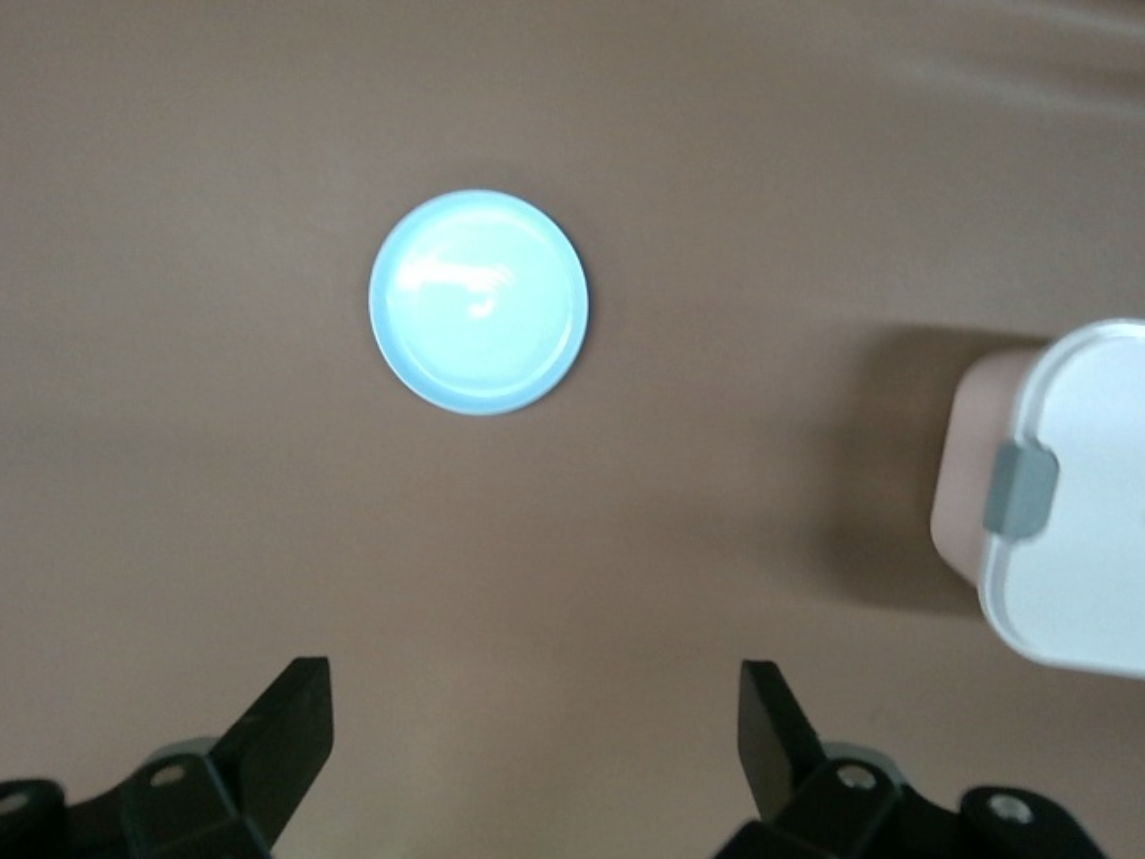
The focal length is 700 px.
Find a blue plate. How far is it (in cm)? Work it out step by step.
Pixel: (478, 290)
Opposite edges: (478, 190), (478, 414)
Apparent size = 414 − 190 = 224 px
Real size ≈ 18.8 cm
Depth = focal length × real size ÷ apparent size = 700 × 18.8 ÷ 224 = 58.8 cm
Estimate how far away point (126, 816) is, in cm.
9.6
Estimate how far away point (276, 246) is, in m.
0.599
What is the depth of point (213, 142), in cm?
58.7
